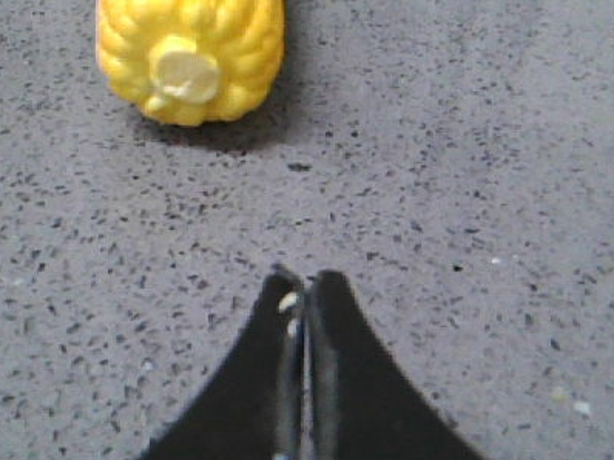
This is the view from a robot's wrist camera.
Self-check: in my camera frame, up or down to aim at the corn? Tell me briefly.
Answer: Up from the camera's view.
What forward advance puts the fingertips level with the corn (cm)? Tell me briefly.
Answer: Something like 8.0 cm.
I need to line up with the corn. How far sideways (cm)? Tell me briefly.
Answer: 2.8 cm to the left, more or less.
